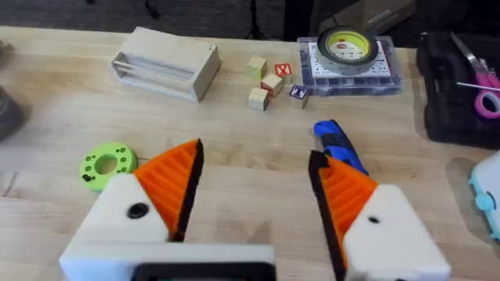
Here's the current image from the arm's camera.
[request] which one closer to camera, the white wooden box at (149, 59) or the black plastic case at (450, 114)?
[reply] the black plastic case
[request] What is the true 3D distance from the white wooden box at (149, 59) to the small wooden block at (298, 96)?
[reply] 29.4 centimetres
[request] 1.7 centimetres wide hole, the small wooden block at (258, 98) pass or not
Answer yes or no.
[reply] no
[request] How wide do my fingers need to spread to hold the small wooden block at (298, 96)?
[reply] 3.4 centimetres
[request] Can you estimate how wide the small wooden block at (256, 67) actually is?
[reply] 4.0 centimetres
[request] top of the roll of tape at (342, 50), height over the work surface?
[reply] 6.3 centimetres
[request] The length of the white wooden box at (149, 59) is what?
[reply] 19.2 centimetres
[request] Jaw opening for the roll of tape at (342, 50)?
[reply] 11.1 centimetres
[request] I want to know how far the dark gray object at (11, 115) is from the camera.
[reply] 52.4 centimetres
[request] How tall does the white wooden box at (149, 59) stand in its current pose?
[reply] 5.4 centimetres
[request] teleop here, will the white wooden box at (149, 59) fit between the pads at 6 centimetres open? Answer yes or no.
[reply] no
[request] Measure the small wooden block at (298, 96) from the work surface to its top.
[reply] 3.1 centimetres
